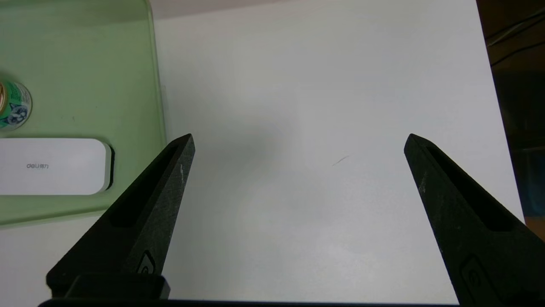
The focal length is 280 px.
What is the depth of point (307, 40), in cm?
34.5
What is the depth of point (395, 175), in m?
0.327
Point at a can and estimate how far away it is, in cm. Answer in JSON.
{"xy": [15, 104], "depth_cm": 30.5}
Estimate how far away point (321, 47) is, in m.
0.344
